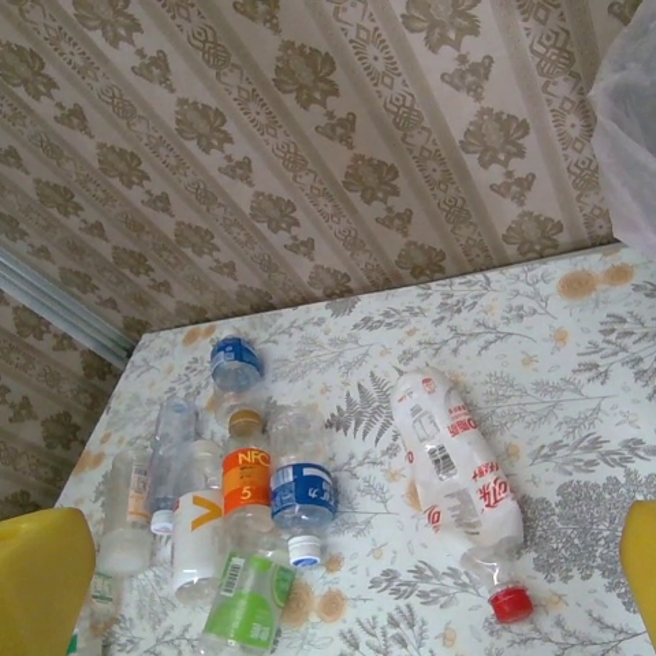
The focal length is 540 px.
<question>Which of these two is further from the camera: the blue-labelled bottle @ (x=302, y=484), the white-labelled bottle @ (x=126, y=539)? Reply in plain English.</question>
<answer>Checking the blue-labelled bottle @ (x=302, y=484) against the white-labelled bottle @ (x=126, y=539), the farther from the camera turns out to be the white-labelled bottle.</answer>
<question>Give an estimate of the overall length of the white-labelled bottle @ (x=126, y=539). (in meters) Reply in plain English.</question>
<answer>The span of the white-labelled bottle @ (x=126, y=539) along its longest direction is 0.162 meters.</answer>
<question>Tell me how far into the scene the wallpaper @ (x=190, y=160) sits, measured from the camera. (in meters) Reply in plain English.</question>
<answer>The wallpaper @ (x=190, y=160) is at a depth of 0.625 meters.</answer>
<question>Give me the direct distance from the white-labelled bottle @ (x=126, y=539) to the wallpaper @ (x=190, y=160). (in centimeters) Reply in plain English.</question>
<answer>The real-world distance between the white-labelled bottle @ (x=126, y=539) and the wallpaper @ (x=190, y=160) is approximately 45.5 centimeters.</answer>
